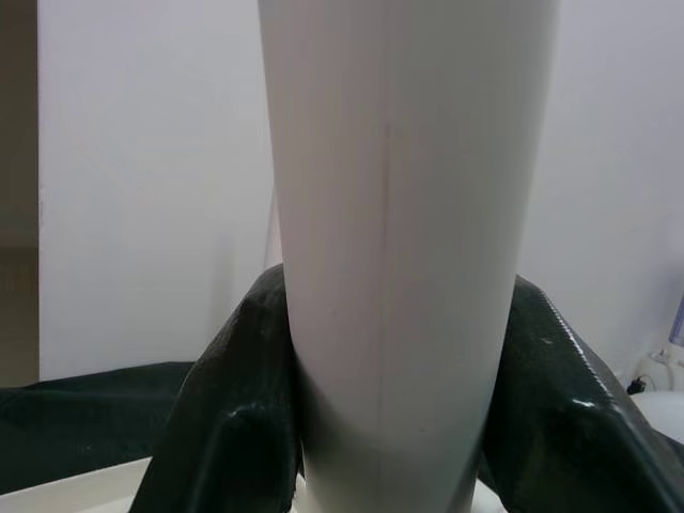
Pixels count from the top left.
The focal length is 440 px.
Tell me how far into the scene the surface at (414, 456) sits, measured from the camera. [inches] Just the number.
2.4
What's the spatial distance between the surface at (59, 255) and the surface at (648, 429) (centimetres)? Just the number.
56.6
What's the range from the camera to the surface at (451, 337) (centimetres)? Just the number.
5.7
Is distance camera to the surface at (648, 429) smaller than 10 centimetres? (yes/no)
Yes
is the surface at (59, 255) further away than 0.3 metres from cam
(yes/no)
Yes
